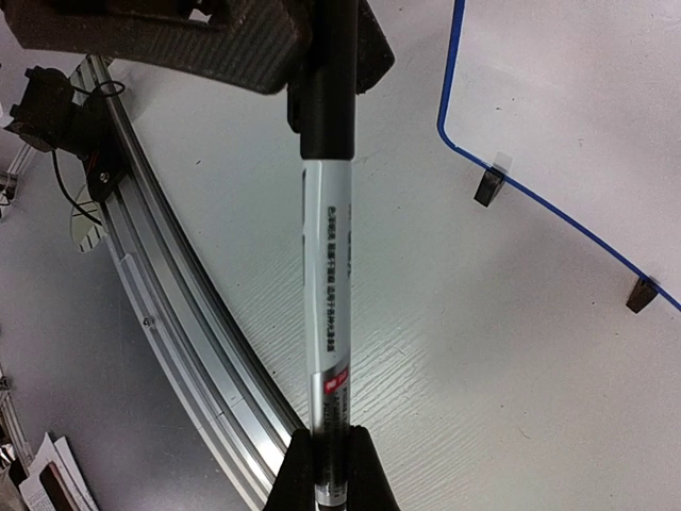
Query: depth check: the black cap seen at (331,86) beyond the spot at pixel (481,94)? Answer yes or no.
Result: No.
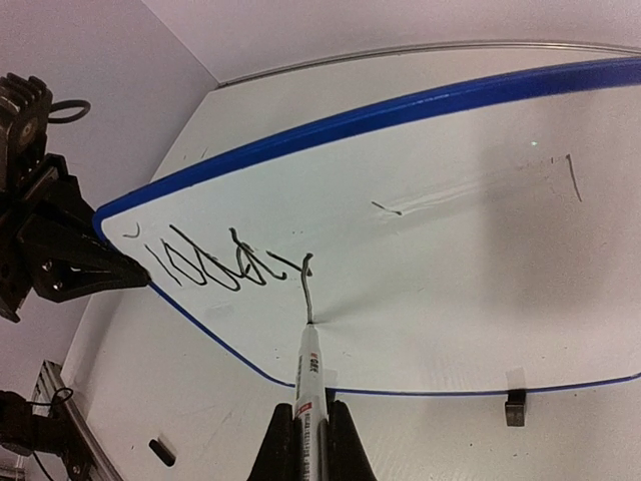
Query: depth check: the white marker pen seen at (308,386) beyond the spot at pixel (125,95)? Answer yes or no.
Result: No.
